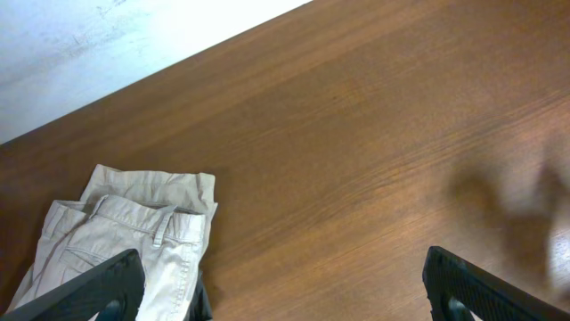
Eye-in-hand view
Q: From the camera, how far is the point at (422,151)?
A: 50.5 centimeters
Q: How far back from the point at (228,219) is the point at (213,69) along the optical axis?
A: 8.5 centimeters
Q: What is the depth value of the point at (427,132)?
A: 51.3 centimeters
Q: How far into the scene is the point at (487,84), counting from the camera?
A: 52.6 centimeters
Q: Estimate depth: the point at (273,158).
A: 52.9 centimeters
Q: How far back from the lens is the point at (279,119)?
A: 54.8 centimeters
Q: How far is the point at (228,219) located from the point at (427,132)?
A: 38.4 centimeters
